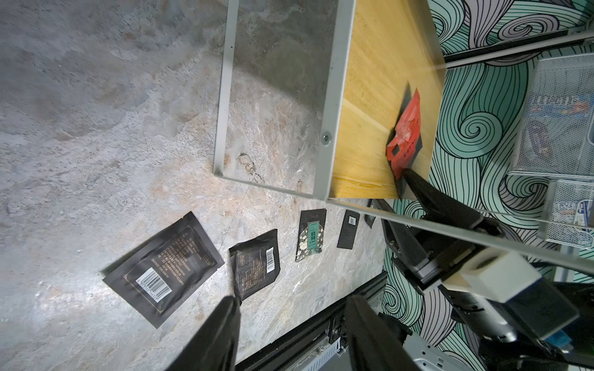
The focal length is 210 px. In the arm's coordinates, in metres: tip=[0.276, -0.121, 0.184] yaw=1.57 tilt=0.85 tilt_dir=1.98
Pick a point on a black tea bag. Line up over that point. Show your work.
Black tea bag: at (155, 280)
Where the gripper would land: (169, 220)
Error right in the image ≈ -0.018 m
Error up in the image ≈ -0.055 m
Image right, in the arm's axes = (cos(yaw), sin(yaw)) = (cos(1.57), sin(1.57)) = (0.001, 1.000)
Image up, in the arm's axes = (-sin(yaw), cos(yaw)) = (-1.000, 0.001)
Move = error right · image right + error up · image up = -0.018 · (0.001, 1.000) + (-0.055) · (-1.000, 0.001) = (0.055, -0.018) m
New position = tip + move = (0.276, -0.121) + (0.055, -0.018) = (0.331, -0.139) m
Distance to move = √(0.055² + (-0.018)²) = 0.058 m
Lined up before moving (within 0.02 m)? 0.058 ≥ 0.02, so no
